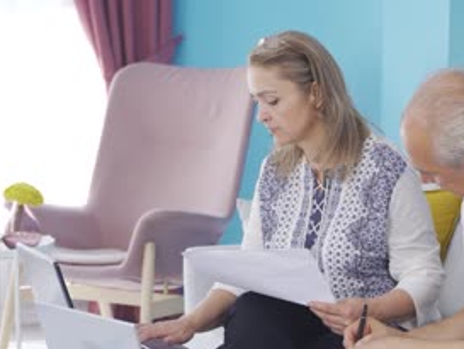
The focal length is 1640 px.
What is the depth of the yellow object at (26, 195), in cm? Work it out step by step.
Opposite edges: (3, 192), (44, 198)
Actual size ≈ 11.5 cm
Size in pixels = √((44 - 3)² + (198 - 192)²) = 41 px
Depth = focal length × actual size / size in pixels = 1640 × 11.5 / 41 = 460.0 cm
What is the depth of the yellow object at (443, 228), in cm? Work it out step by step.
Opposite edges: (427, 190), (444, 259)
Actual size ≈ 15.4 cm
Size in pixels = √((444 - 427)² + (259 - 190)²) = 71 px
Depth = focal length × actual size / size in pixels = 1640 × 15.4 / 71 = 355.7 cm
